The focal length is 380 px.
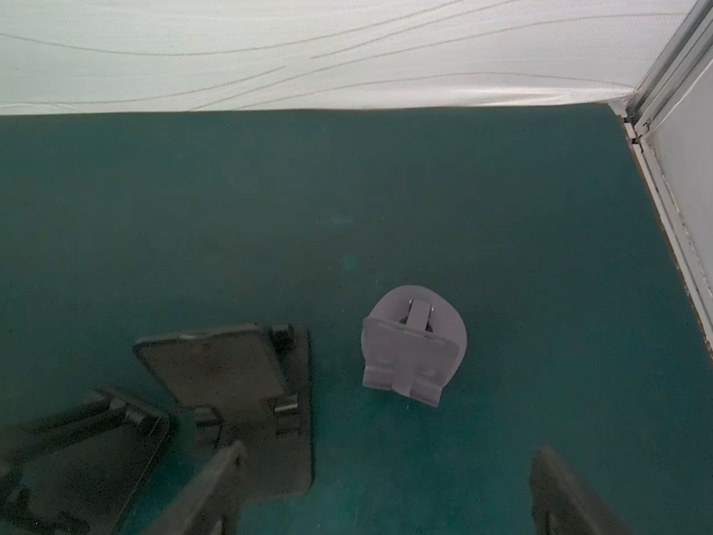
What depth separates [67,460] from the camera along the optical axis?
0.970 ft

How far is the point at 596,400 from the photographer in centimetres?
28.6

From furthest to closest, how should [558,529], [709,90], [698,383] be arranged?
[709,90], [698,383], [558,529]

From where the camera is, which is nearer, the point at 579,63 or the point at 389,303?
the point at 389,303

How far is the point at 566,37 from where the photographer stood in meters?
0.361

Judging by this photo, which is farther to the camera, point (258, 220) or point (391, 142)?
point (391, 142)

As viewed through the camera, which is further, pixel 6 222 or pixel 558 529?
pixel 6 222

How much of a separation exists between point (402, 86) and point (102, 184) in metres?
0.328

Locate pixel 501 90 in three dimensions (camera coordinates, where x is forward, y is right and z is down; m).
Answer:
(0.417, 0.168, -0.190)

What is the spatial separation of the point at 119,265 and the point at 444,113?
35.4 centimetres

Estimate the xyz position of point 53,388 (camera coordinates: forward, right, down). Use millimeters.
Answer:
(325, -236, 88)

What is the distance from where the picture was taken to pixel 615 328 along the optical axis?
1.003 ft

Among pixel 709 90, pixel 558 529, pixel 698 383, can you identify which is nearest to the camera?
pixel 558 529

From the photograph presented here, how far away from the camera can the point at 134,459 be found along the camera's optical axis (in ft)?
0.957

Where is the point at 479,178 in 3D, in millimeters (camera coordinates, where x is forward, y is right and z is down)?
(376, 127, -85)

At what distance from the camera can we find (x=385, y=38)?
0.368m

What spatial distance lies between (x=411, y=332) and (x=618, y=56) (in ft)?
1.263

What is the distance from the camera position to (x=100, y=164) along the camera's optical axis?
41.6cm

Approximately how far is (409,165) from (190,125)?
247 mm

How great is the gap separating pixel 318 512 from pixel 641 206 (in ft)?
1.243

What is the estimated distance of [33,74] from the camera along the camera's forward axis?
1.380 feet

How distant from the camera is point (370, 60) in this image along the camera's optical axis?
0.390 meters

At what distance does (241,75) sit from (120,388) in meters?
0.301
